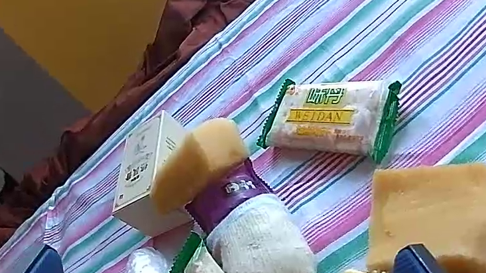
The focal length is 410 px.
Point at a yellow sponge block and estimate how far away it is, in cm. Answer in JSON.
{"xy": [215, 146], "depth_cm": 28.6}
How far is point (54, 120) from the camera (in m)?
1.067
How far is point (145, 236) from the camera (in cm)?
36.8
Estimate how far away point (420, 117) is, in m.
0.240
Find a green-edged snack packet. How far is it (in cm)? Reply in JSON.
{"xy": [321, 116], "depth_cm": 27.6}
